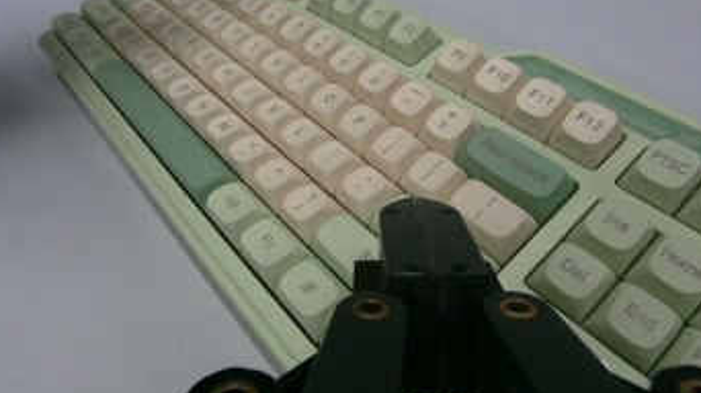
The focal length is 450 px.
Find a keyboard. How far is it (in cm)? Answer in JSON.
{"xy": [294, 107], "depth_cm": 18.7}
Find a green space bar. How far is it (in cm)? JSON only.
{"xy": [199, 170], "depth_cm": 17.1}
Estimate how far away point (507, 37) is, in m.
0.24
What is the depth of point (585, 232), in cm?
12.9
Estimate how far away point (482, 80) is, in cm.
16.5
